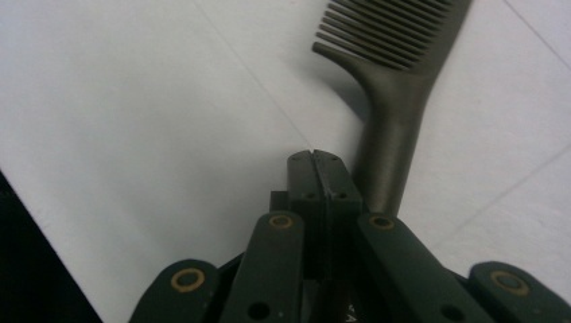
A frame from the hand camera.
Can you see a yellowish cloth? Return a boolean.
False

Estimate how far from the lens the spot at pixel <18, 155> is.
About 12.4cm.

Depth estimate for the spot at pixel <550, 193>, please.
About 10.5cm.

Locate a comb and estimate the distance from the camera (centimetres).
<393, 81>, 10.2cm

